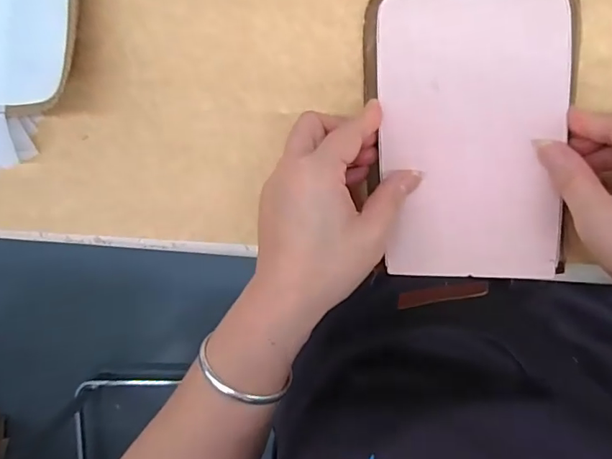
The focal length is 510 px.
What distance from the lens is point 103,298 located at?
1457mm

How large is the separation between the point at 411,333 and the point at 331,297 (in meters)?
0.14

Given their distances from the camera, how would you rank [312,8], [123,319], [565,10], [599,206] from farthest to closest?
[123,319]
[312,8]
[565,10]
[599,206]

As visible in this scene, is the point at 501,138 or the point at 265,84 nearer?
the point at 501,138

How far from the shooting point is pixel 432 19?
0.31 metres

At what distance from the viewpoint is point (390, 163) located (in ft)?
1.04

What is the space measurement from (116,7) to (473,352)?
0.35 meters

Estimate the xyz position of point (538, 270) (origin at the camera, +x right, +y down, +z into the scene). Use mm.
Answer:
(140, 24, 303)

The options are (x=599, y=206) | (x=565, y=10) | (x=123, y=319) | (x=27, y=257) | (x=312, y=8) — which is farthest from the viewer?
(x=123, y=319)

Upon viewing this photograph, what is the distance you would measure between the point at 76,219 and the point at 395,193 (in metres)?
0.23

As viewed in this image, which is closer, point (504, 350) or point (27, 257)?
point (504, 350)

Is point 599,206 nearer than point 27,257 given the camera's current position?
Yes

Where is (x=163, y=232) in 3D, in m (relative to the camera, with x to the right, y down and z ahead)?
(-0.099, 0.001, 0.362)

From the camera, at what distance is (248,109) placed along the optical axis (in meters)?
0.35

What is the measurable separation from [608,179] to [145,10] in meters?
0.32

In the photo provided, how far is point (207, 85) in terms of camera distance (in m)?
0.35

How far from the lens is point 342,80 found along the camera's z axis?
1.098 feet

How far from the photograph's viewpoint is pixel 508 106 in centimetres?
30.2

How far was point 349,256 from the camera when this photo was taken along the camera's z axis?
28.2 centimetres

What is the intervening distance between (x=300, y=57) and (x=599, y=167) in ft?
0.66

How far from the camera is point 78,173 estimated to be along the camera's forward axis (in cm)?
36.9

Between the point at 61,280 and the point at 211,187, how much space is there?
1.22 meters

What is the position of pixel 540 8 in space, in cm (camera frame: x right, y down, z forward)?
(14.3, -13.4, 30.0)
